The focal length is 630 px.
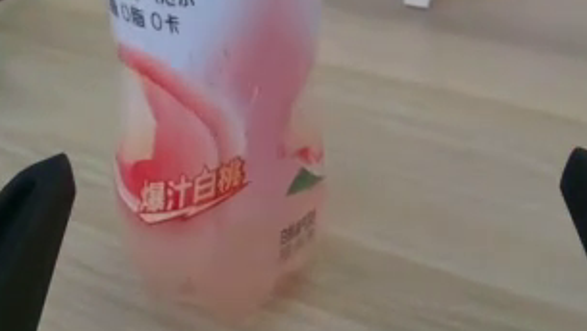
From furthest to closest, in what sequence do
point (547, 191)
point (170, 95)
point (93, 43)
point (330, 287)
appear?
1. point (93, 43)
2. point (547, 191)
3. point (330, 287)
4. point (170, 95)

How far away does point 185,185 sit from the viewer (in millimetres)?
169

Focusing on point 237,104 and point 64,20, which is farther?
point 64,20

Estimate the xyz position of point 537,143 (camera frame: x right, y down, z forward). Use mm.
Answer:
(114, -10, 298)

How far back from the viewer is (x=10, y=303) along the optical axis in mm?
88

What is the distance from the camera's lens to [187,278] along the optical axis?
187mm

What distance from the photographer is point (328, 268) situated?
0.224 metres

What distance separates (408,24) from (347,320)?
0.264m

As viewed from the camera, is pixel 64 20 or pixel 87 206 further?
pixel 64 20

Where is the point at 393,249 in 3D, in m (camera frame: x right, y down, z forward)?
(0.037, 0.031, 0.233)

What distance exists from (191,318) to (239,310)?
0.016 m

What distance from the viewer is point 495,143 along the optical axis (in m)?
0.297

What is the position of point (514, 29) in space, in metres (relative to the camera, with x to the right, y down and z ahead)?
(0.141, -0.086, 0.411)

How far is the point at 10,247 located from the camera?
92 mm

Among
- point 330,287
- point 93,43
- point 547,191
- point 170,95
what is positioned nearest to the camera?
point 170,95

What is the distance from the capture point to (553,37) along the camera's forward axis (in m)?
0.403

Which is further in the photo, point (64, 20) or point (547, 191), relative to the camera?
point (64, 20)

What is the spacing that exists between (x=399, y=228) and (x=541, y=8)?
0.272 meters

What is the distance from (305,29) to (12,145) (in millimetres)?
183

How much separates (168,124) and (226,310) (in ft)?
0.232

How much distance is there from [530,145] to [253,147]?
17.7cm

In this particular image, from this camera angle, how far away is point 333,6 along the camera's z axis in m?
0.443

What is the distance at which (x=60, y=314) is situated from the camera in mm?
203
